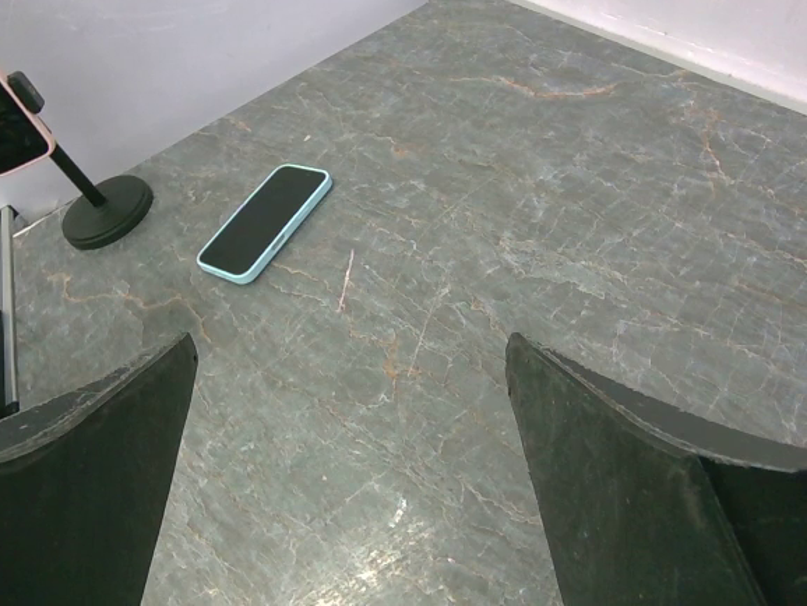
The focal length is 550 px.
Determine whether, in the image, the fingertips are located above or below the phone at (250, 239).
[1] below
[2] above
[1]
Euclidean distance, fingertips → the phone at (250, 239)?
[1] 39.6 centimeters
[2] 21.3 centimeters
[1]
